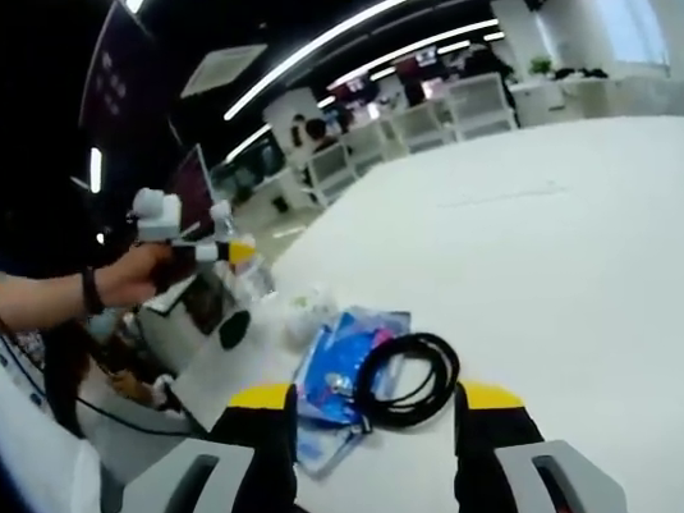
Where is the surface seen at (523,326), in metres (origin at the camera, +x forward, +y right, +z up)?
(0.232, 0.190, -0.074)

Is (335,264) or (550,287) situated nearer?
(550,287)

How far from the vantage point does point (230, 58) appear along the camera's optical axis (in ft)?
7.801

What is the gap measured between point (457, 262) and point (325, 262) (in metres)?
0.301

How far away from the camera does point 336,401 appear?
25.2 centimetres

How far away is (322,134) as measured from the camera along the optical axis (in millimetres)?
2371

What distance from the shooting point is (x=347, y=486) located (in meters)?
0.182

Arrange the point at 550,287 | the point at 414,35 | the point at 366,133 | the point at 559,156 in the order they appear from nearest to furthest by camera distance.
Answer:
1. the point at 550,287
2. the point at 559,156
3. the point at 366,133
4. the point at 414,35

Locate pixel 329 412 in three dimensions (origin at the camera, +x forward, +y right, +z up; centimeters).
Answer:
(24.1, -1.6, -15.6)

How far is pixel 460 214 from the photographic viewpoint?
0.491 metres

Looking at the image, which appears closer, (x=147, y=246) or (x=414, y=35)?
(x=147, y=246)

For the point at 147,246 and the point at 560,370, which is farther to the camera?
the point at 147,246

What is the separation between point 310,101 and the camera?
383.5 cm

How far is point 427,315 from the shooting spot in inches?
12.79

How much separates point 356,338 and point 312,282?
25.4 cm

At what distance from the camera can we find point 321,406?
9.91 inches

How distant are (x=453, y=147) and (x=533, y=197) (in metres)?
0.610

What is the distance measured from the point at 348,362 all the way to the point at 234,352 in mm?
282

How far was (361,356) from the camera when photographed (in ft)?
0.978

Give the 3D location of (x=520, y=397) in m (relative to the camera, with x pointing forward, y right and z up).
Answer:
(0.176, 0.154, -0.124)

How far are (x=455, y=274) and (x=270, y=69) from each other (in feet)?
14.700

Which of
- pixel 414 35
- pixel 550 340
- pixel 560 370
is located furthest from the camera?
pixel 414 35

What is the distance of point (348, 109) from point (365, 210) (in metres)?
3.261
